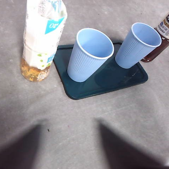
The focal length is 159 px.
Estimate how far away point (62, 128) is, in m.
0.330
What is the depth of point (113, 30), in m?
0.559
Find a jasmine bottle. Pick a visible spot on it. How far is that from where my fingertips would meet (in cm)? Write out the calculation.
Where the fingertips would meet: pixel (71, 123), depth ≈ 12.3 cm
Jasmine bottle: pixel (42, 38), depth ≈ 25.7 cm
Forward = object depth - fingertip depth = 25.7 - 12.3 = 13.4 cm
Right of the fingertips ≈ -4.7 cm
Down from the fingertips ≈ -10.3 cm
Distance = sqrt(forward^2 + right^2 + down^2) = sqrt(13.4^2 + (-4.7)^2 + (-10.3)^2) = 17.5 cm
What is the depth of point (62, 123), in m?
0.336
